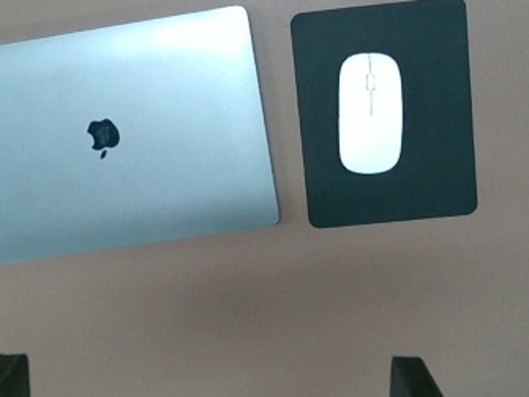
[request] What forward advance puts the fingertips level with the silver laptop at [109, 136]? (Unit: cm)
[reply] 42.2
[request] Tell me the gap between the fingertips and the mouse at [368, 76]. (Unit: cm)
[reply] 44.6
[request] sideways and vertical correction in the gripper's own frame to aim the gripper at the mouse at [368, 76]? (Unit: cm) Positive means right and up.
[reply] (12.1, 8.5)
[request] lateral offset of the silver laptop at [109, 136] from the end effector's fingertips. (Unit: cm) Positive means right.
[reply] -12.4
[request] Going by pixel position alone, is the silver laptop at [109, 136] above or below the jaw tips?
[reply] above
